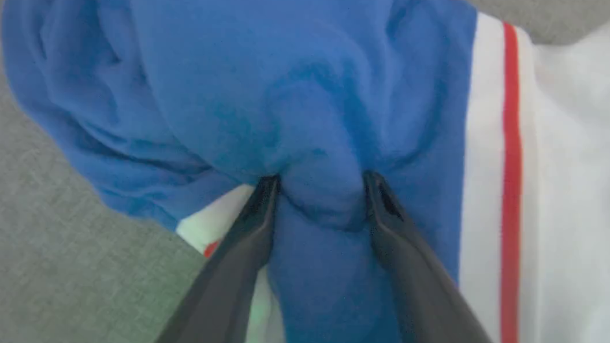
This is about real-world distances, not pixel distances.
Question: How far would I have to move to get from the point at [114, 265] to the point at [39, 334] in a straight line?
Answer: 35 mm

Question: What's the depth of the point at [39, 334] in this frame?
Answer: 97 mm

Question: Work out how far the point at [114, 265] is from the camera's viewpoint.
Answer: 100 mm

